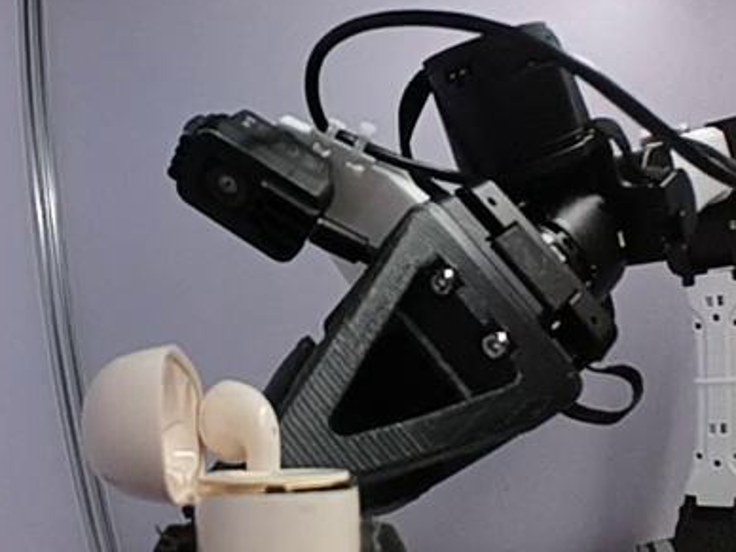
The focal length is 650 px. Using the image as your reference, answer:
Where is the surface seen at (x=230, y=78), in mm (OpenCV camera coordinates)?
(-175, -255, 795)

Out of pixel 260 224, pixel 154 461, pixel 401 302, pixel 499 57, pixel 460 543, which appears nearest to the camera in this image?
pixel 154 461

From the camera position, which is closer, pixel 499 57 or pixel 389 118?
pixel 499 57

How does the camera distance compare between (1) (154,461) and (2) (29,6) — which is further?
(2) (29,6)

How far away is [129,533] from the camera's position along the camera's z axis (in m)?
0.85

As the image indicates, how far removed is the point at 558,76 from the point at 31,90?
2.796 feet

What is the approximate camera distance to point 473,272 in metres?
0.16

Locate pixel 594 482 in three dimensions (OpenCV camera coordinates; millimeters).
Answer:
(274, 247, 720)

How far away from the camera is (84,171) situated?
0.85 m

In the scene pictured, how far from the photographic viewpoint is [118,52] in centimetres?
82.8

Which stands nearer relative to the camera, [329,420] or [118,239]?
[329,420]

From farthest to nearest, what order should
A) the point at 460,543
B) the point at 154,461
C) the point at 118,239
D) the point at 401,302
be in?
the point at 118,239 → the point at 460,543 → the point at 401,302 → the point at 154,461

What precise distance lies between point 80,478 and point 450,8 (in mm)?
811

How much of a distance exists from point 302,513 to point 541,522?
2.454 feet

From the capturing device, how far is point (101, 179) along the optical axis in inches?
33.06

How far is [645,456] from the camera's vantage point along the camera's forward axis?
27.81 inches

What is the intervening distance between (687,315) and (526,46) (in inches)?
22.44

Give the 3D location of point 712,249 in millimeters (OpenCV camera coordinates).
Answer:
(283, -17, 481)

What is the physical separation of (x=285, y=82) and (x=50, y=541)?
69.4cm

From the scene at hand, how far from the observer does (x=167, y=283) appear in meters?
0.82

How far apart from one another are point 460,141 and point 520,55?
4.3cm

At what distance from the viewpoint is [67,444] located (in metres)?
0.84

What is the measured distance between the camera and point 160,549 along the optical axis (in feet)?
0.27
